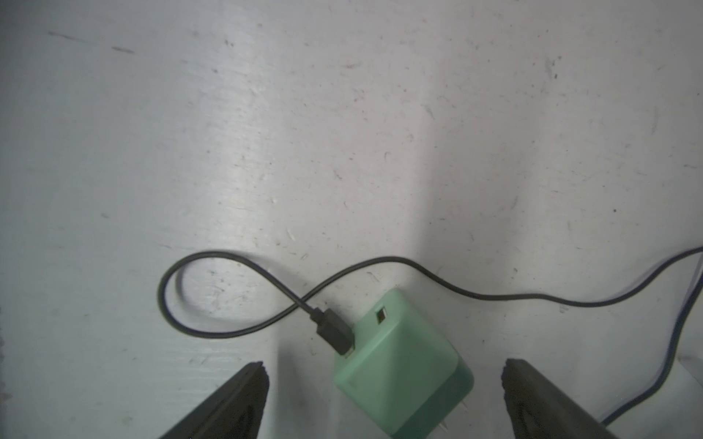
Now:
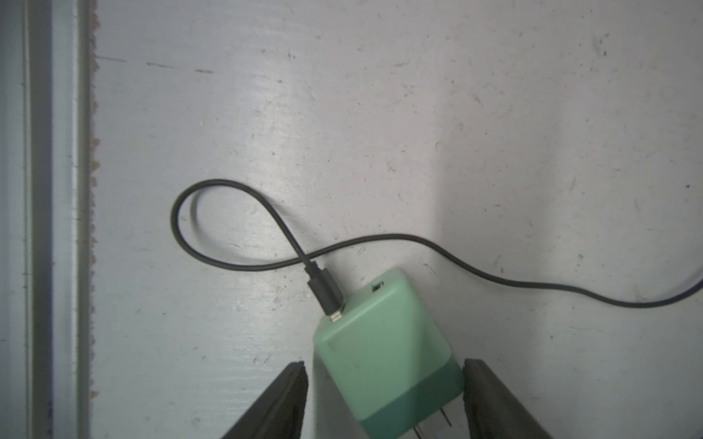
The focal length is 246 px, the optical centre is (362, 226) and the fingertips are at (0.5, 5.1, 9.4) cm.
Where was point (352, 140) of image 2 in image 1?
[297, 143]
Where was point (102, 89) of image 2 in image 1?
out of view
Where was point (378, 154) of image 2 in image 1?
[324, 160]
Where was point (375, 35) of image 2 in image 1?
[325, 30]
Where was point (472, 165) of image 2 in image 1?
[420, 178]
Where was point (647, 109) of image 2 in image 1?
[588, 135]
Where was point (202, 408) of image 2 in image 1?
[134, 407]
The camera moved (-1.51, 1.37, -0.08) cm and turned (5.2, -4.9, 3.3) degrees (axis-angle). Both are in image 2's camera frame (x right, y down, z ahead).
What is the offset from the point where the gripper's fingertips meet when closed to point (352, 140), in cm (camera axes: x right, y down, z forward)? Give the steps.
Match in image 1: (297, 143)
Lens distortion: small
With the camera's turn undone = (297, 143) rotated by (-5.2, 4.9, -3.3) degrees = (317, 172)
Parallax in x = 317 - 352 = -35 px
Pixels from centre = 317 - 362 = -45 px
Depth = (focal length × move right - pixels from centre × move ahead) / parallax = (246 × (-1.51) - (-45) × (-0.08)) / (-35) = (-371.46 - 3.6) / (-35) = -375.06 / (-35) = 10.7 cm
Right of the camera ≈ -0.4 cm
Down from the camera ≈ -3.5 cm
From the fingertips = (right, down, depth) - fingertips = (-0.4, -3.5, 10.7) - (0.5, 5.1, 9.4) = (-0.9, -8.6, 1.3) cm
Between the fingers? no
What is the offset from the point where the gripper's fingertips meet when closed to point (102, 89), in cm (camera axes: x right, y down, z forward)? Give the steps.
Match in image 1: out of view, so can't triangulate
Estimated depth ≈ 9.6 cm
Right of the camera ≈ -10.2 cm
Down from the camera ≈ -5.0 cm
From the fingertips = (right, down, depth) - fingertips = (-10.2, -5.0, 9.6) - (0.5, 5.1, 9.4) = (-10.7, -10.1, 0.2) cm
Between the fingers? no
